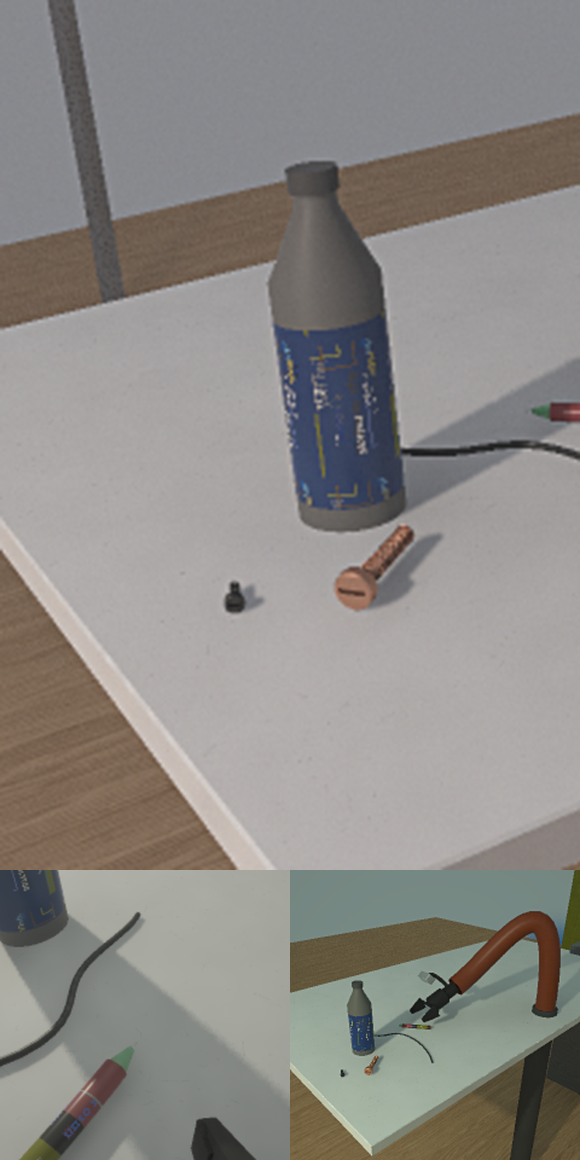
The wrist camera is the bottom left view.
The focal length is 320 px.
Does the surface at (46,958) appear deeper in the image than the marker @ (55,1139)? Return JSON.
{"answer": true}
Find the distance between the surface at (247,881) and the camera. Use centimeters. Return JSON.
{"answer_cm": 30.7}
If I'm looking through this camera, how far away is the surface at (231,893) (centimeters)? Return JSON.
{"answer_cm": 29.0}
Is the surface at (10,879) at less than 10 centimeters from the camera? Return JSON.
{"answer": false}
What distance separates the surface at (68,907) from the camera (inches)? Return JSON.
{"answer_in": 11.2}
